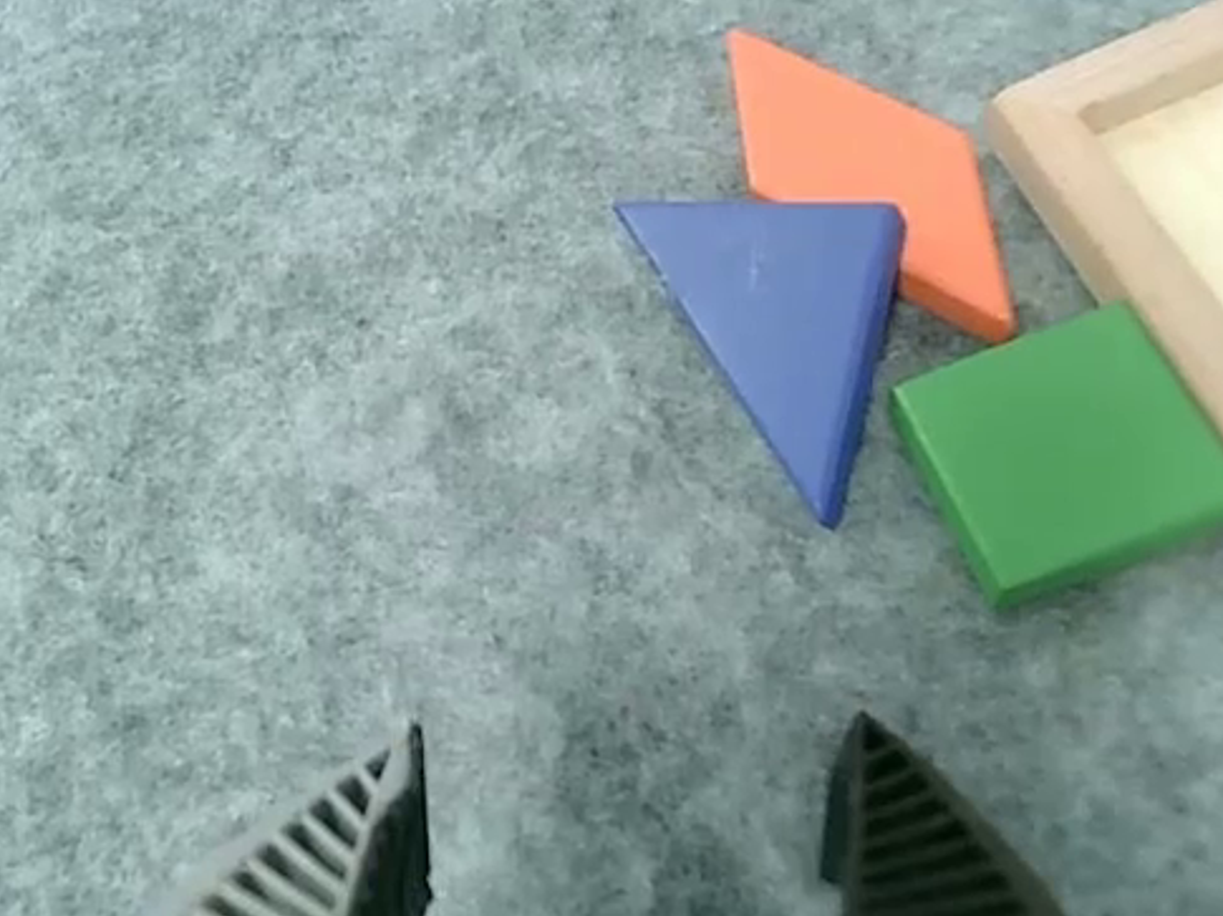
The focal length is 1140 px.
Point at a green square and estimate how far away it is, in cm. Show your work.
Position in the image: (1067, 447)
Opposite edges: (937, 502), (1197, 405)
Size in the image = √((1197 - 937)² + (502 - 405)²) = 278 px
True size ≈ 3.7 cm
Depth = focal length · true size / size in the image = 1140 · 3.7 / 278 = 15.2 cm
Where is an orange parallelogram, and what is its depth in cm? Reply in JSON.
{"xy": [866, 147], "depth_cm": 18.4}
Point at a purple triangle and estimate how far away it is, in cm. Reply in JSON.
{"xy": [790, 306], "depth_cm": 17.3}
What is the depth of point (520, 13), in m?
0.222
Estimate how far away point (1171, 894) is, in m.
0.145
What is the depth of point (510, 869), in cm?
16.2
